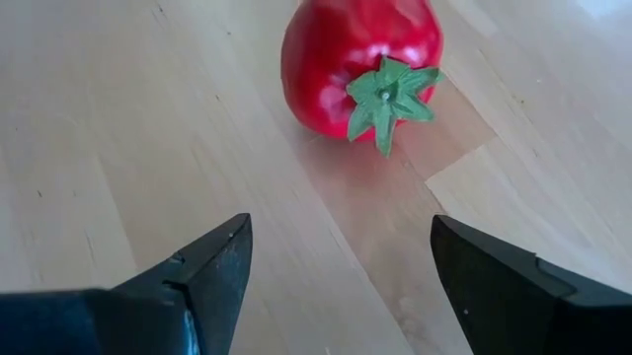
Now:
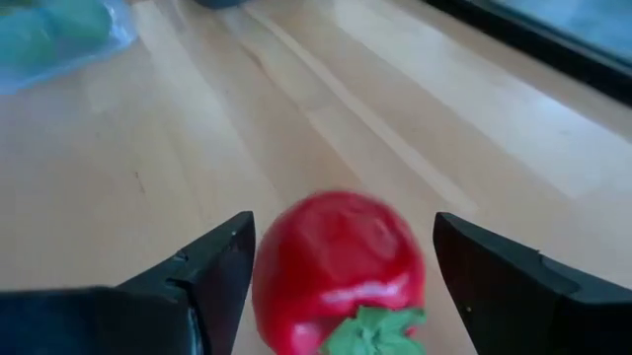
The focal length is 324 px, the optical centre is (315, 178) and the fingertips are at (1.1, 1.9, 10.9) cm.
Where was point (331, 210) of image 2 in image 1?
out of view
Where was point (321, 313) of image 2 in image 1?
[350, 68]
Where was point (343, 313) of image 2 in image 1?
[368, 66]
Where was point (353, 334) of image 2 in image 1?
[372, 94]
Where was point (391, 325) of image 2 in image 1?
[408, 86]
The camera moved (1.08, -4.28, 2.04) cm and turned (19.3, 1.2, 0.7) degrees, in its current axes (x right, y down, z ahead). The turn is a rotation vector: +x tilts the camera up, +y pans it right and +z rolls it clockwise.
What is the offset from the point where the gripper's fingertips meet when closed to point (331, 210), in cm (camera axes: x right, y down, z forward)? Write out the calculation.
In image 1: out of view, so can't triangulate
Estimated depth ≈ 11.9 cm
Right of the camera = (x − centre x) × depth ÷ focal length = (331 − 315) × 11.9 ÷ 324 = 0.6 cm
Down from the camera = (y − centre y) × depth ÷ focal length = (210 − 178) × 11.9 ÷ 324 = 1.2 cm
From the fingertips = (right, down, depth) − fingertips = (0.6, 1.2, 11.9) − (1.1, 1.9, 10.9) = (-0.5, -0.7, 1.0) cm
Between the fingers? maybe
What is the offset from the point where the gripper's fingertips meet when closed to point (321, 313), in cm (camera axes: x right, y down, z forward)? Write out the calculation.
In image 1: (350, 68)
Lens distortion: small
Corrected for the turn = (350, 68) rotated by (-19.3, -1.2, -0.7) degrees = (341, 181)
Shift in y = 181 − 313 = -132 px
Pixels from centre = 181 − 178 = 3 px
Depth = (focal length × move down − pixels from centre × move ahead) ÷ shift = (324 × (-4.28) − 3 × 2.04) ÷ (-132) = (-1386.72 − 6.12) ÷ (-132) = -1392.84 ÷ (-132) = 10.6 cm
Right of the camera = (x − centre x) × depth ÷ focal length = (321 − 315) × 10.6 ÷ 324 = 0.2 cm
Down from the camera = (y − centre y) × depth ÷ focal length = (313 − 178) × 10.6 ÷ 324 = 4.4 cm
From the fingertips = (right, down, depth) − fingertips = (0.2, 4.4, 10.6) − (1.1, 1.9, 10.9) = (-0.9, 2.5, -0.3) cm
Between the fingers? no
